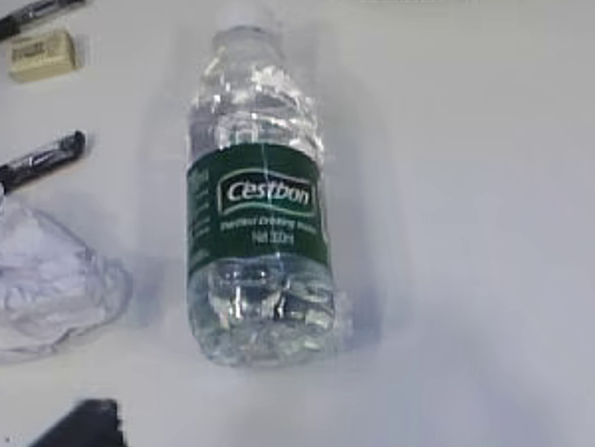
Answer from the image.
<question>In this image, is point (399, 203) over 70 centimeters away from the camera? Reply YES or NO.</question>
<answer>NO.</answer>
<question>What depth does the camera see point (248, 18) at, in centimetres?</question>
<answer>46.5 centimeters.</answer>
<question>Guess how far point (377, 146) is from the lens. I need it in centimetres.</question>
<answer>46.7 centimeters.</answer>
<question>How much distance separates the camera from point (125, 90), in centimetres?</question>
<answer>51.7 centimeters.</answer>
